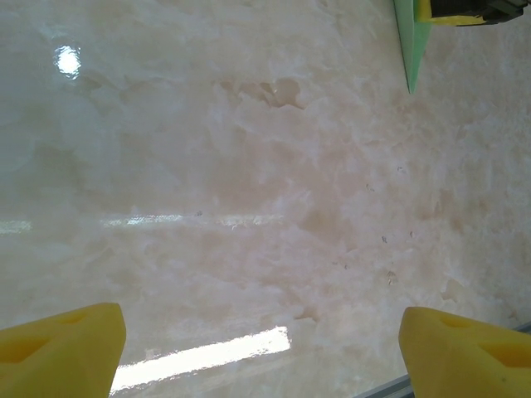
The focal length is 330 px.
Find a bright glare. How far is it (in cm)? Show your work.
Pixel: (270, 342)
Edges: (195, 348), (201, 369)
Span in pixels = √((201 - 195)² + (369 - 348)²) = 22 px
Physical span ≈ 1.6 cm
Depth = focal length · physical span / span in pixels = 330 · 1.6 / 22 = 24.0 cm
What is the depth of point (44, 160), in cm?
19.3
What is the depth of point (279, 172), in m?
0.275
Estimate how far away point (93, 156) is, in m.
0.206
